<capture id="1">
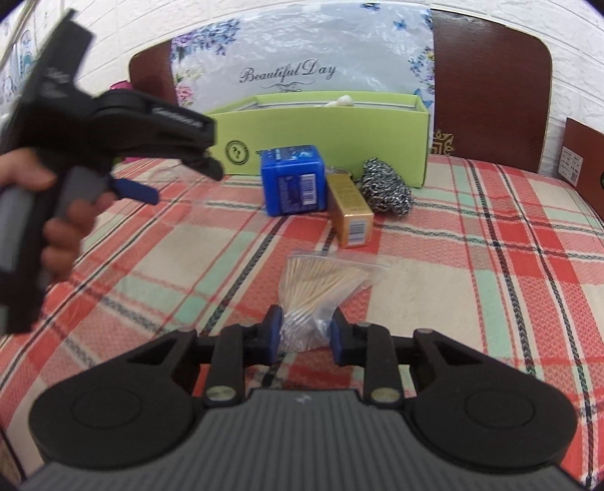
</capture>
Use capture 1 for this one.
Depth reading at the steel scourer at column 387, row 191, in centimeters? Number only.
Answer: 24.6
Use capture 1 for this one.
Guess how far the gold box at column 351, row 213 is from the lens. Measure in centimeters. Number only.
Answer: 21.4
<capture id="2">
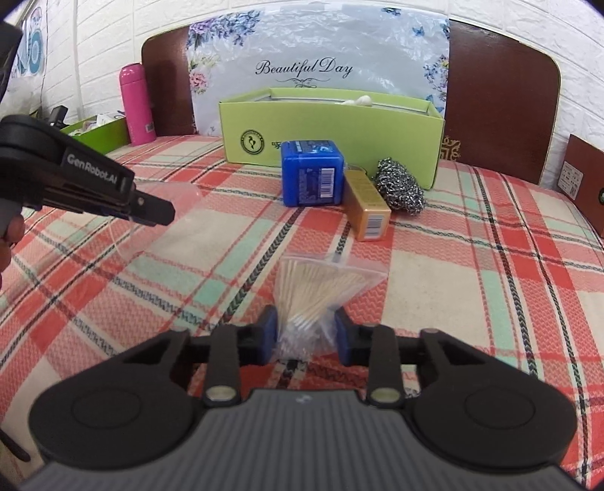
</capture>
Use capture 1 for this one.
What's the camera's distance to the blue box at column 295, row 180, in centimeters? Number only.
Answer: 25.2
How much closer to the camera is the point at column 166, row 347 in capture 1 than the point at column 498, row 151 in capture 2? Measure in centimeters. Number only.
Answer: 29.7
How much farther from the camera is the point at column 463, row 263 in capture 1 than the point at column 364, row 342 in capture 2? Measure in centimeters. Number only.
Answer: 10.8
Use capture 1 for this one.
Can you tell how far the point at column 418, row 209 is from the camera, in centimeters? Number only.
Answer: 27.2
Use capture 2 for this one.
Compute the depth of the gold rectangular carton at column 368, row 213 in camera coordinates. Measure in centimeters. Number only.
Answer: 22.1
